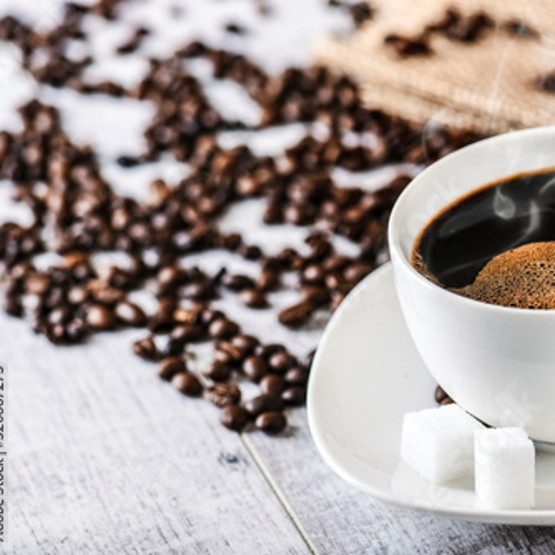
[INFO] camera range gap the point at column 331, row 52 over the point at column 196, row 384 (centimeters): 16.0
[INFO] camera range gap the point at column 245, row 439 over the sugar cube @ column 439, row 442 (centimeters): 7.2
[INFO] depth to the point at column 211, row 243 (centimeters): 58.4
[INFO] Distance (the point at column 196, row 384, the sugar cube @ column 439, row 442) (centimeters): 11.8
